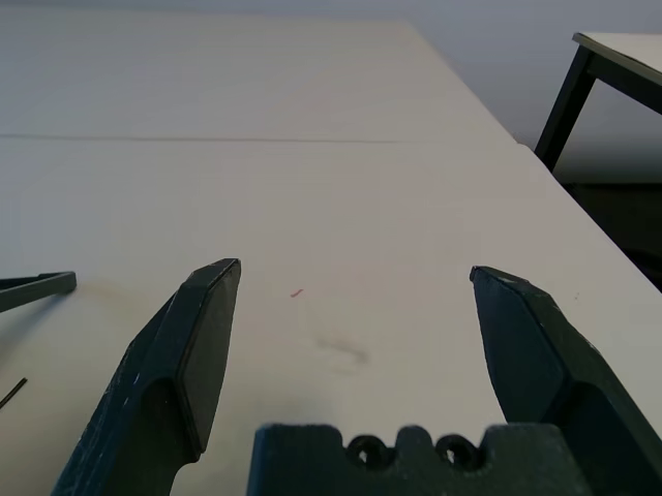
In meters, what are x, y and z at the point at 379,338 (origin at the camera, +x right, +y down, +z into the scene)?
(0.029, 0.050, 0.223)

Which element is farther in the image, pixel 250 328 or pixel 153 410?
pixel 250 328

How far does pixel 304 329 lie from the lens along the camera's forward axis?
0.741ft

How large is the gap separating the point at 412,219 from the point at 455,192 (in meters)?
0.053

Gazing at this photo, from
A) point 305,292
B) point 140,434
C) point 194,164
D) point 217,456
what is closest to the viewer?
point 140,434

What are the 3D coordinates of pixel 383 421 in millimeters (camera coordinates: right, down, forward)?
(27, 81, 188)

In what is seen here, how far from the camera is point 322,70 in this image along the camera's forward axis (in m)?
0.521

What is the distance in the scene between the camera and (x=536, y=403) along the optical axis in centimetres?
8.9

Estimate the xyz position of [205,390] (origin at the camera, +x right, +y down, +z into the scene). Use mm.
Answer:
(-27, 32, 90)

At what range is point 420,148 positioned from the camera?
377 millimetres

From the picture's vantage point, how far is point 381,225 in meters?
0.292

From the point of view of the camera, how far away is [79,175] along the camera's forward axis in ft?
1.052

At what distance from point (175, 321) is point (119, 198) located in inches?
9.78

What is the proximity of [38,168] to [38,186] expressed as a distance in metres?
0.029

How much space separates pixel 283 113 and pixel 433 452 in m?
0.401

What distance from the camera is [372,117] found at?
0.422 meters

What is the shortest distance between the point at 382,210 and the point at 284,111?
186mm

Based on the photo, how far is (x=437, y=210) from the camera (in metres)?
0.307

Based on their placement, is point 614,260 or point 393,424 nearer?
point 393,424

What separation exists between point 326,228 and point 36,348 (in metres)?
0.181

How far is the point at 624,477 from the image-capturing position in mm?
71

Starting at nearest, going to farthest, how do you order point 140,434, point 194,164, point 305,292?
point 140,434 < point 305,292 < point 194,164

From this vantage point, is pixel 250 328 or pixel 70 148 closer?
pixel 250 328
